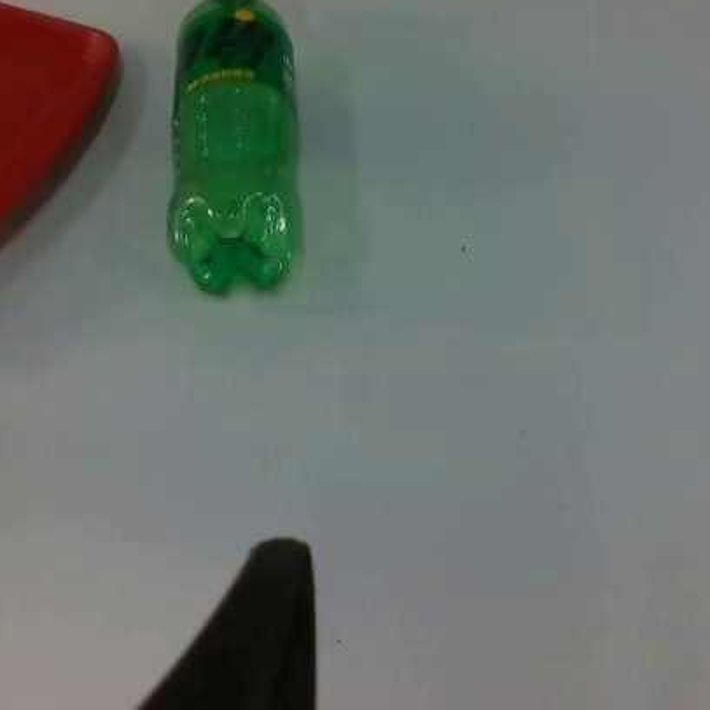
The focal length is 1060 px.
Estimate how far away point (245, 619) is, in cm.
9.3
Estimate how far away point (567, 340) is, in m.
0.494
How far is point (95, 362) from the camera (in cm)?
48.7
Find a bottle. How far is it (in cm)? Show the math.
Pixel: (235, 203)
Opposite edges: (174, 121), (296, 121)
Span in the image = 296 - 174 = 122 px
Physical span ≈ 6.0 cm
Distance = focal length · physical span / span in the image = 1060 · 6.0 / 122 = 52.1 cm
